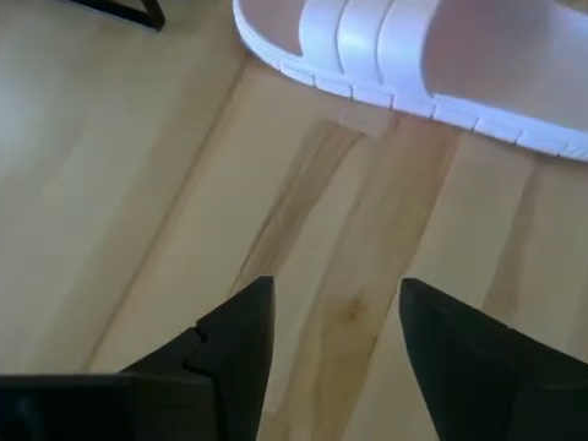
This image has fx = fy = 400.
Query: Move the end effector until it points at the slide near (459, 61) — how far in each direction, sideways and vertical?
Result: 8.3 centimetres to the right and 6.6 centimetres up
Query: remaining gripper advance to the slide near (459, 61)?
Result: 15.7 centimetres
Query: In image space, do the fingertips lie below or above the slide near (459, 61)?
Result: below
